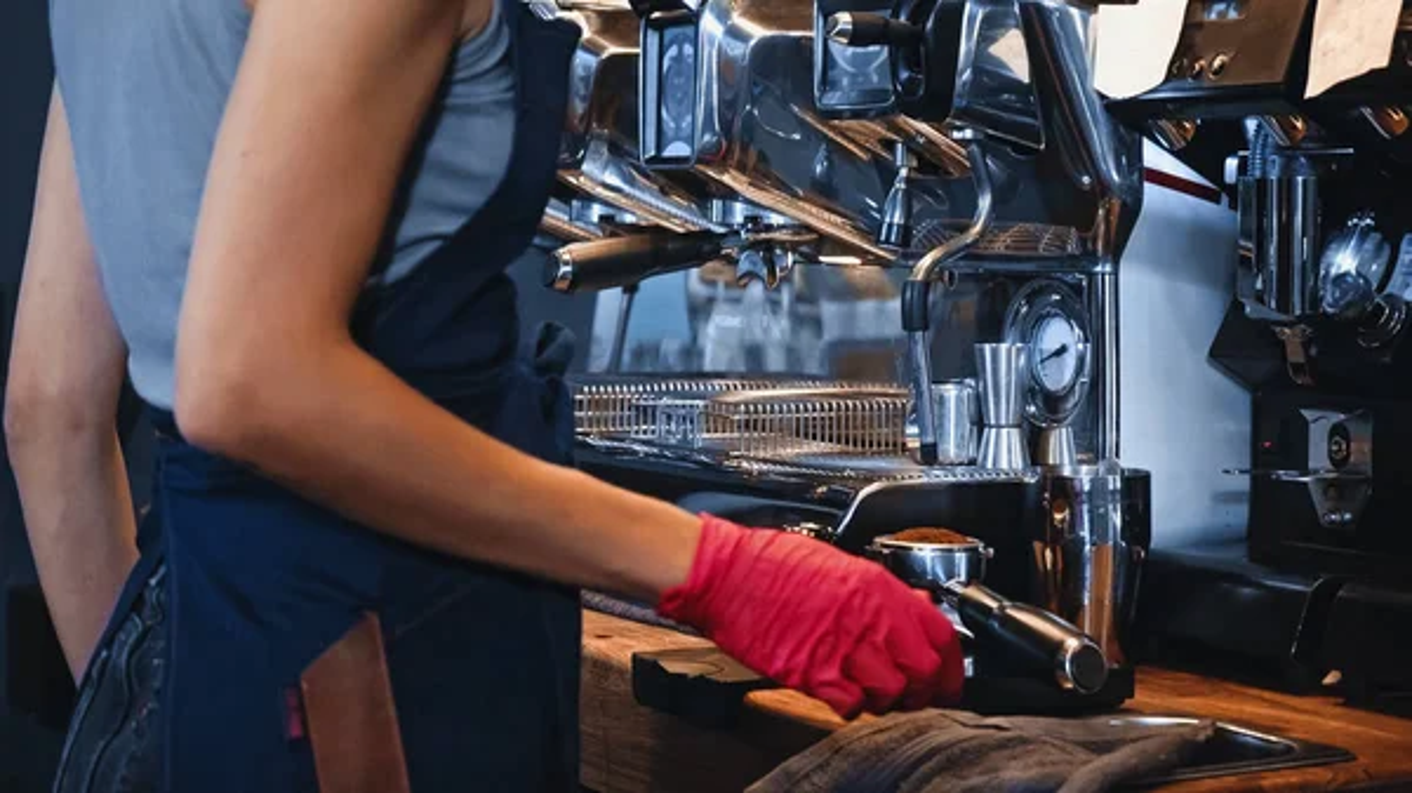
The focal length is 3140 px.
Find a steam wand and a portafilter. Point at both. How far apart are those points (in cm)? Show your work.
Steam wand: pixel (923, 295), depth: about 222.2 cm
Portafilter: pixel (991, 608), depth: about 163.2 cm
Offset across the image: about 18.2 cm
Depth offset = 222.2 - 163.2 = 59.0 cm
Distance = sqrt(offset across the image^2 + depth offset^2) = sqrt(18.2^2 + 59.0^2) = 61.7 cm
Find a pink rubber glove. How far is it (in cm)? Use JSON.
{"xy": [817, 620], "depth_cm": 144.5}
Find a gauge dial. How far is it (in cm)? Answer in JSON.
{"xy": [1050, 349], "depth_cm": 229.0}
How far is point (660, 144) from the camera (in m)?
2.30
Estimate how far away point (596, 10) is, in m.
2.43
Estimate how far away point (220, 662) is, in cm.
141.5
